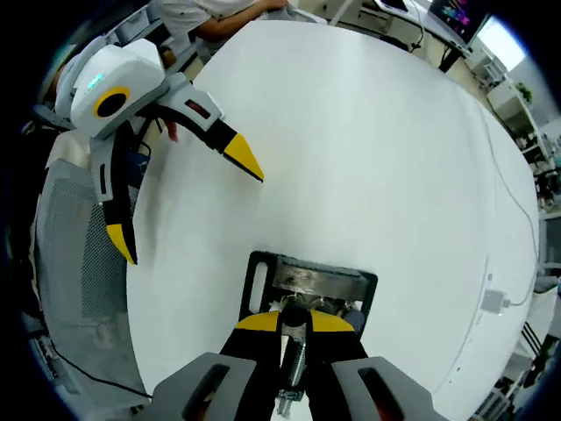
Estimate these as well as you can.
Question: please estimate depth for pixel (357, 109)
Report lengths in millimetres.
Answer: 205 mm

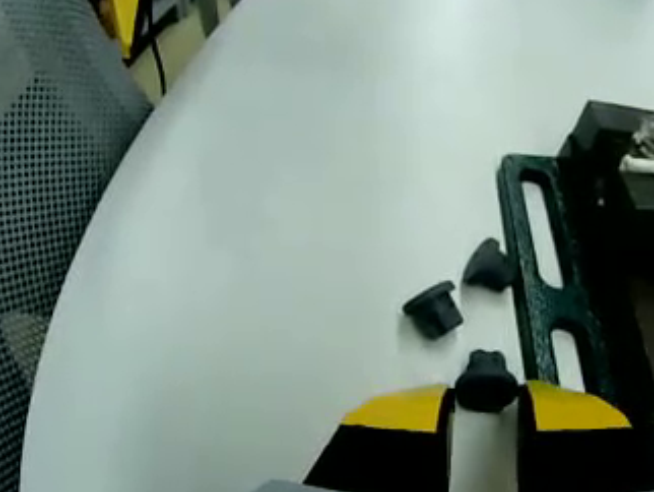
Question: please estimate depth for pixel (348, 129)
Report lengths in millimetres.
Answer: 199 mm

